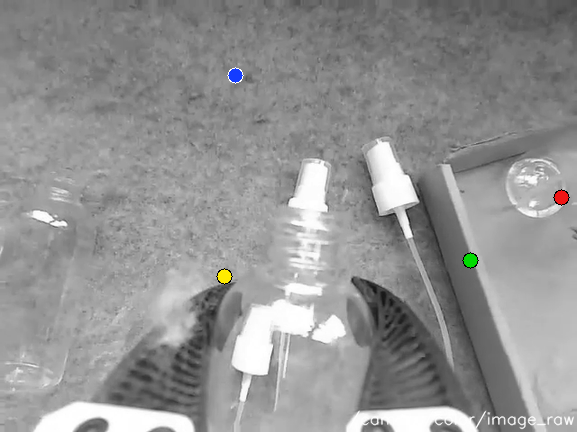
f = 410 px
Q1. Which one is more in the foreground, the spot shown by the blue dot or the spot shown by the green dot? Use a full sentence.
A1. Between the spot shown by the blue dot and the spot shown by the green dot, the one that comes first in depth is the spot shown by the green dot.

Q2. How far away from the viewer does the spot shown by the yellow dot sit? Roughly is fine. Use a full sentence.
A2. The spot shown by the yellow dot lies at roughly 23 cm from the camera.

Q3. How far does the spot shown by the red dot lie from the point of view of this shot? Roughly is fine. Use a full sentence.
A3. From the viewpoint of this photo, the spot shown by the red dot is 24 cm away.

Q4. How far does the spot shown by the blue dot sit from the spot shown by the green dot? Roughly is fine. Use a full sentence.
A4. The real-world distance between the spot shown by the green dot and the spot shown by the blue dot is approximately 17 cm.

